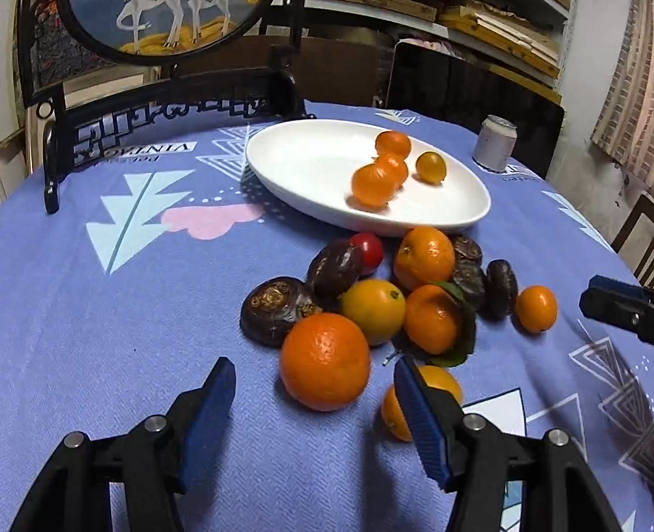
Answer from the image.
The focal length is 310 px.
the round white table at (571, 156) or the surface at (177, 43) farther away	round white table not found
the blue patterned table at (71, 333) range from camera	0.141 m
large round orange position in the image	(325, 363)
